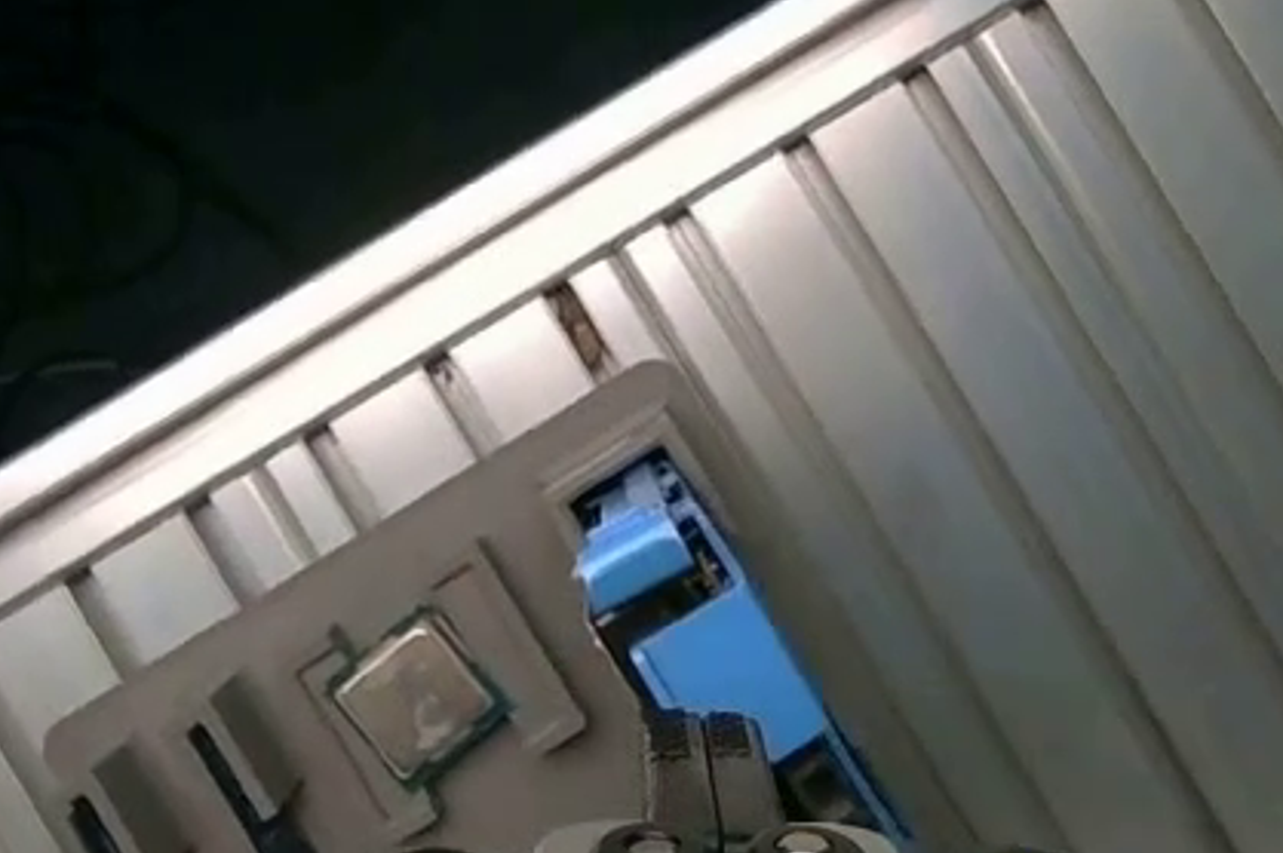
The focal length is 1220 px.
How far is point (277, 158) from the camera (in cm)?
115.0
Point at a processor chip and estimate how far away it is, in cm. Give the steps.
Pixel: (412, 694)
Opposite edges: (376, 644), (457, 752)
Apparent size = √((457 - 376)² + (752 - 644)²) = 135 px
Actual size ≈ 3.6 cm
Distance from the camera = focal length × actual size / apparent size = 1220 × 3.6 / 135 = 32.5 cm
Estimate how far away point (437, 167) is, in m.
1.149
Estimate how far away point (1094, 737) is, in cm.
34.2
